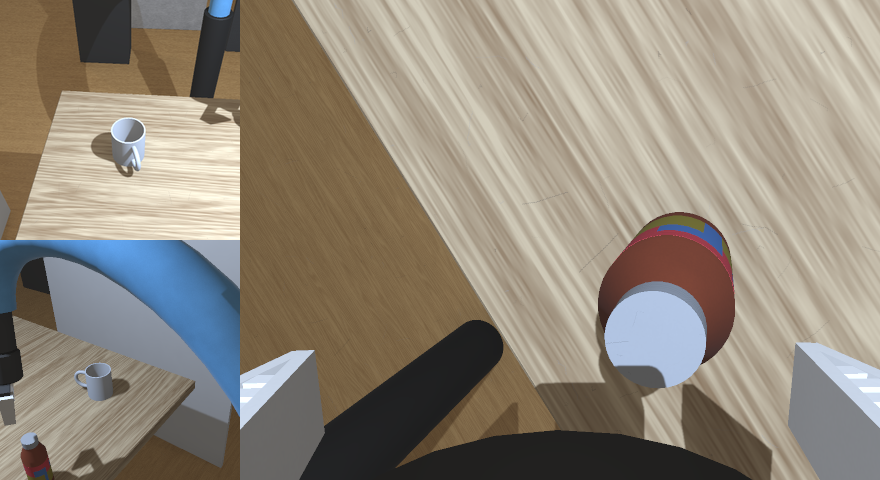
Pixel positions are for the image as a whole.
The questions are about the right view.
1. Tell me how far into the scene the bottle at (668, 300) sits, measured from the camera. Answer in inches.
About 7.5 inches.
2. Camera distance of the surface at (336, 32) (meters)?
0.336 meters from the camera.
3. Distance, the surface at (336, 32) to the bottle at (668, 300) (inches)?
The distance is about 9.6 inches.
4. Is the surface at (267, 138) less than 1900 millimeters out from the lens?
Yes.
